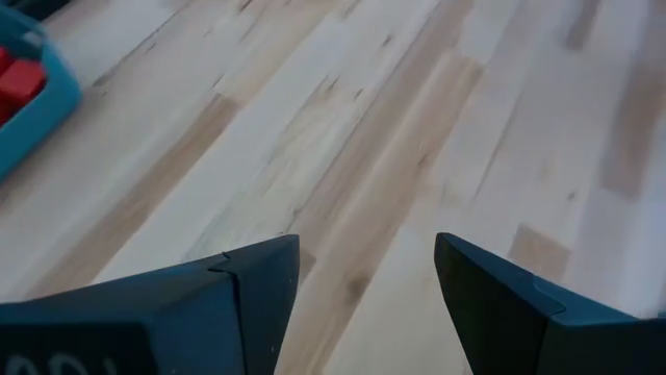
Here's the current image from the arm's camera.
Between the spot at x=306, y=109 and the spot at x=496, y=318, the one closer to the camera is the spot at x=496, y=318.
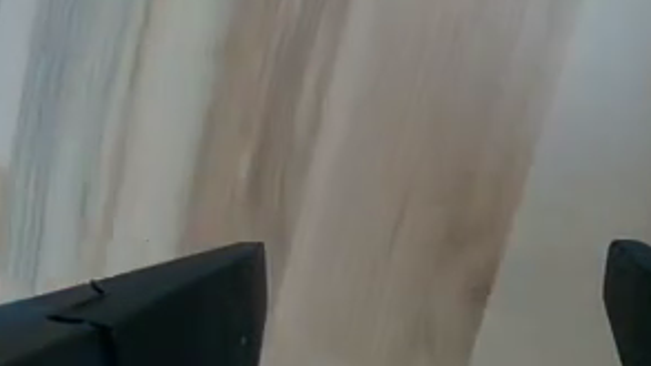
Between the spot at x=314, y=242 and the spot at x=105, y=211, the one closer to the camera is the spot at x=314, y=242.
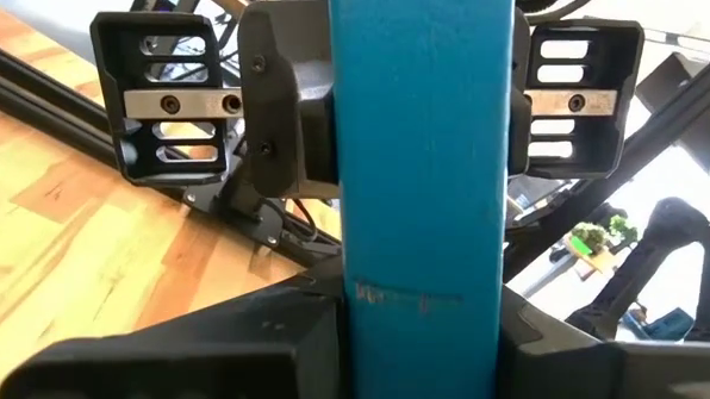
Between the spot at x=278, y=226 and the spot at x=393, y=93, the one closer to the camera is the spot at x=393, y=93.
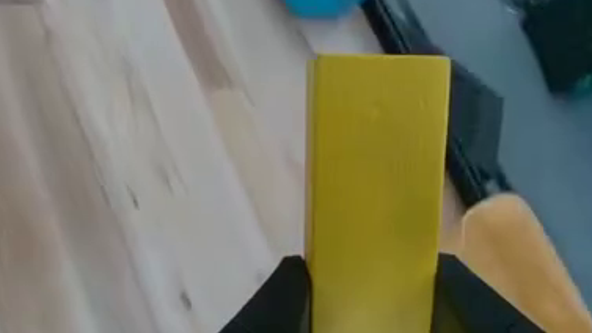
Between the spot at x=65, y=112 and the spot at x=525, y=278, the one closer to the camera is the spot at x=65, y=112.
